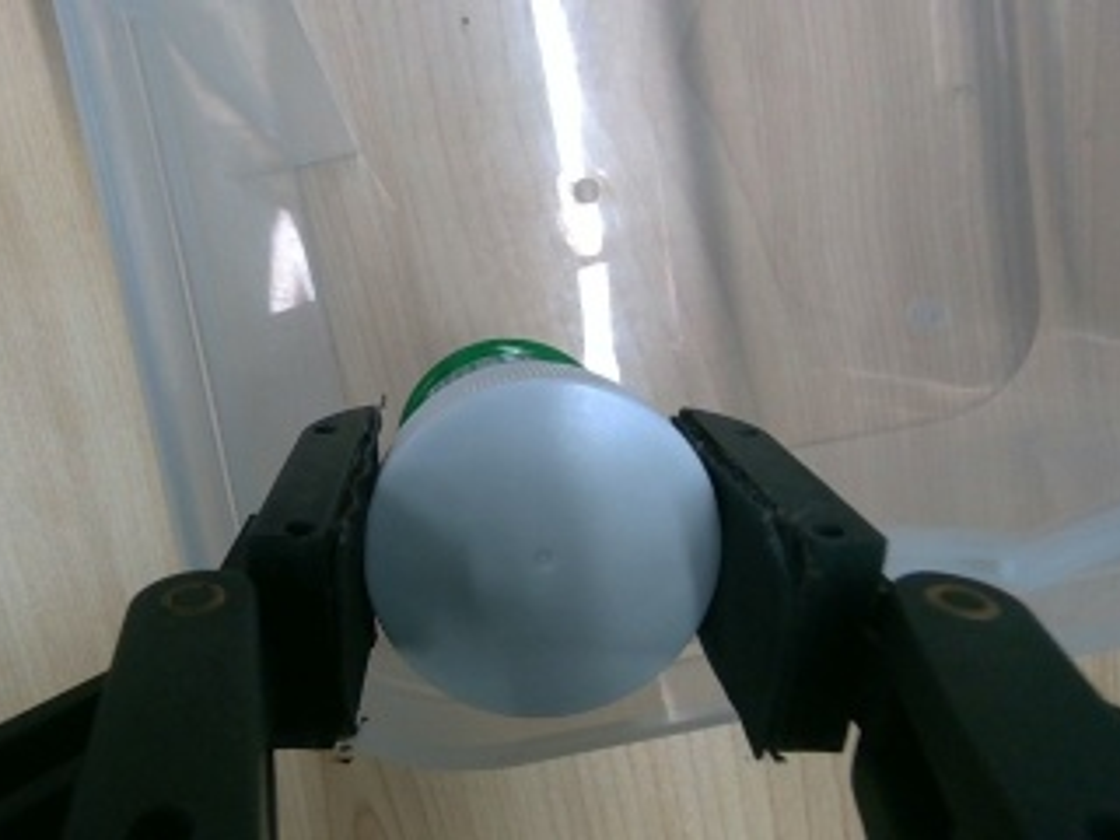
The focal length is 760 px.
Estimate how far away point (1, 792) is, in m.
0.06
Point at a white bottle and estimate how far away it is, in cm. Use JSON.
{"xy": [537, 533], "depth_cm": 8.4}
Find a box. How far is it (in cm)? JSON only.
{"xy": [803, 264], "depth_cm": 18.4}
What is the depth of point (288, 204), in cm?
18.1
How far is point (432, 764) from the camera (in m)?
0.19
